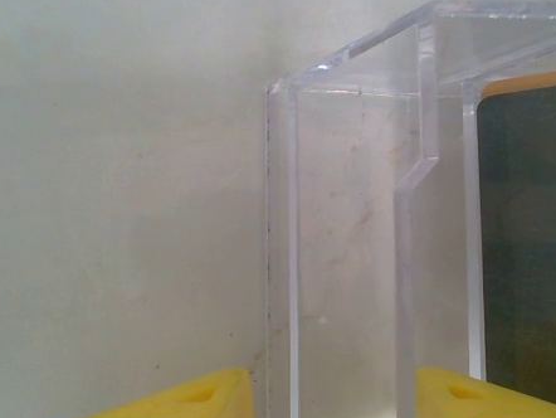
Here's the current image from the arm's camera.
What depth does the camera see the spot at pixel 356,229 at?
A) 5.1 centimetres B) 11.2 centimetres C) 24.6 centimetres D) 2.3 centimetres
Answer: B) 11.2 centimetres
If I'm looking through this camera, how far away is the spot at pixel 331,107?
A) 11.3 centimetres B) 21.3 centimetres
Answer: A) 11.3 centimetres
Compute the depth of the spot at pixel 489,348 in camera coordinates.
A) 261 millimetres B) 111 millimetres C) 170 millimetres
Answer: B) 111 millimetres
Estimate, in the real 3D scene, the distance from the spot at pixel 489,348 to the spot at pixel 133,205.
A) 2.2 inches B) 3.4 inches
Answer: B) 3.4 inches
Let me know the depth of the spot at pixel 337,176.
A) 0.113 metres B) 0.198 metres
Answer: A) 0.113 metres
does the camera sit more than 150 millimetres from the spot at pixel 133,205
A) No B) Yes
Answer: A) No
